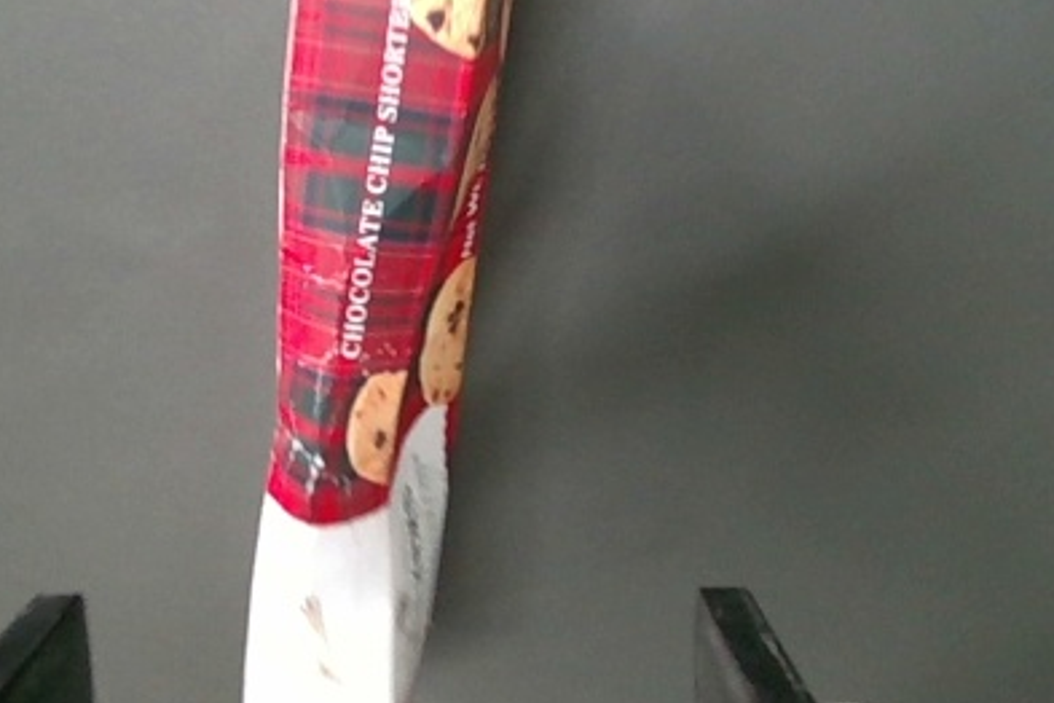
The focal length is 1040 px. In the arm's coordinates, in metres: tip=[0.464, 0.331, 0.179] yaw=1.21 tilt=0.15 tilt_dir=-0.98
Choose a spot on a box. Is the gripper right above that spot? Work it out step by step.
Box: pixel (379, 275)
Spot straight below the gripper: (453, 316)
Gap right in the image ~ -0.015 m
Gap up in the image ~ 0.021 m
Image right, in the arm's axes = (cos(yaw), sin(yaw)) = (cos(1.21), sin(1.21)) = (0.353, 0.936)
Image up, in the arm's axes = (-sin(yaw), cos(yaw)) = (-0.936, 0.353)
Move = gap right * image right + gap up * image up = -0.015 * (0.353, 0.936) + 0.021 * (-0.936, 0.353) = (-0.025, -0.007) m
New position = tip + move = (0.464, 0.331) + (-0.025, -0.007) = (0.439, 0.324) m
Length of the move = sqrt((-0.025)**2 + (-0.007)**2) = 0.026 m
Lined up (within 0.02 m)? 0.026 >= 0.02, so no
